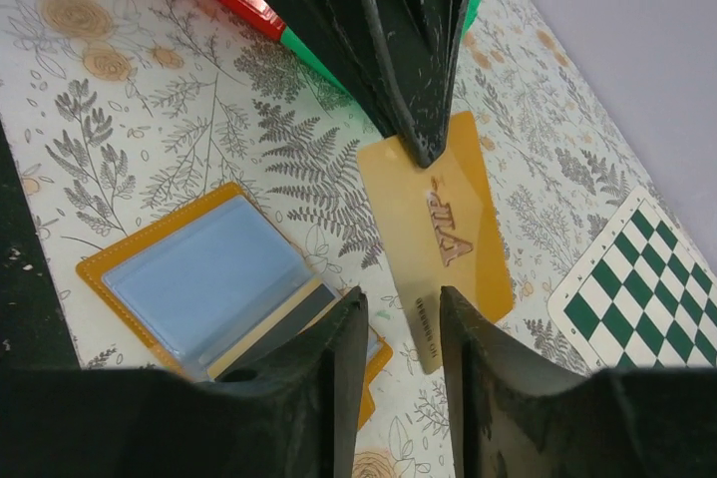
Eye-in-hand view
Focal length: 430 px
Prompt: From the camera's perspective, is 'to the left of the gold card seen at <448, 228>' a wrong description of where the striped card seen at <273, 334> is?
Response: no

Prompt: Reading this image like a line of Arabic text, which would you reach first, the striped card seen at <273, 334> or the gold card seen at <448, 228>?
Response: the gold card

Prompt: Which way should I slide the picture under the crop box to centre the card holder seen at <207, 284>, left or right?
Response: right

Prompt: To centre the card holder seen at <207, 284> in the photo, should the card holder seen at <207, 284> be slid left or right, as seen from the camera?
Response: right

